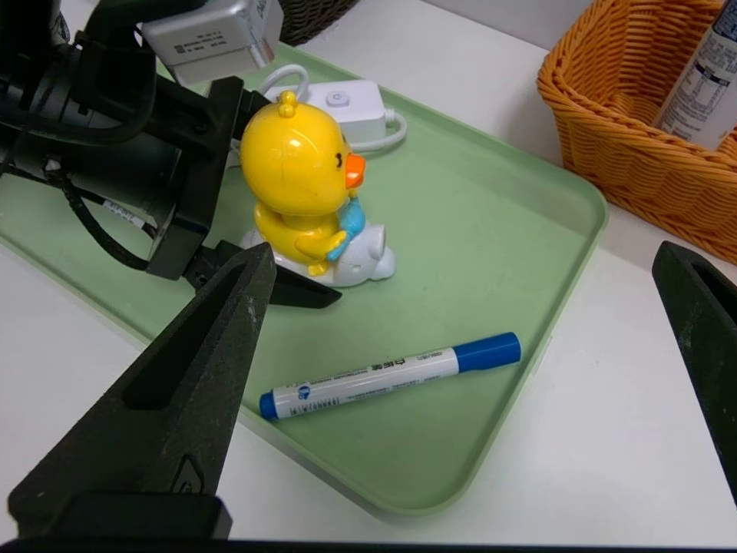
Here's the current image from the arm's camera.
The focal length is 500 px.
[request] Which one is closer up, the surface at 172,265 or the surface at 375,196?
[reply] The surface at 172,265.
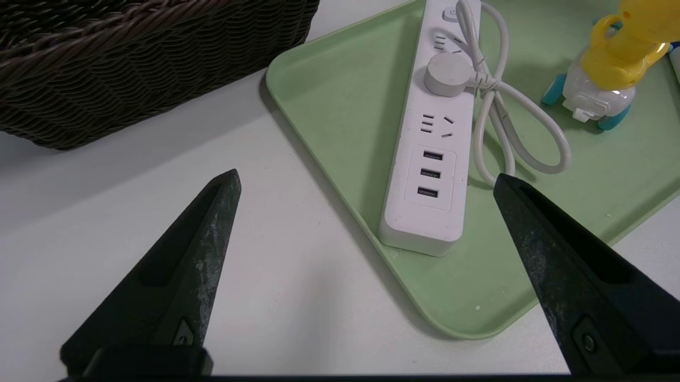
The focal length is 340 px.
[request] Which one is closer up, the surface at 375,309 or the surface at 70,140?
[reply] The surface at 375,309.
